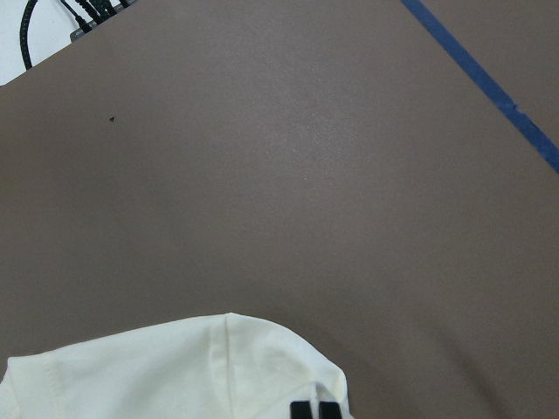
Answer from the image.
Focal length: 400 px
Input: Estimate the real-world distance between point (320, 388) and point (369, 147).
Output: 0.143m
Input: Quick one: depth of point (305, 38)?
Output: 0.280m
Input: Roughly how far is point (53, 315) from point (212, 100) in the actual scene?
Output: 0.171m
Input: how far away is point (365, 243) from point (305, 38)
Output: 0.149m
Input: Camera distance of point (320, 388)?
Output: 0.178m
Input: From the camera, how far is point (212, 100)?
Output: 0.277m
Input: Point (53, 315) is how far from the camera?
Output: 0.250m
Input: Depth estimate for point (365, 243), please.
Output: 0.235m
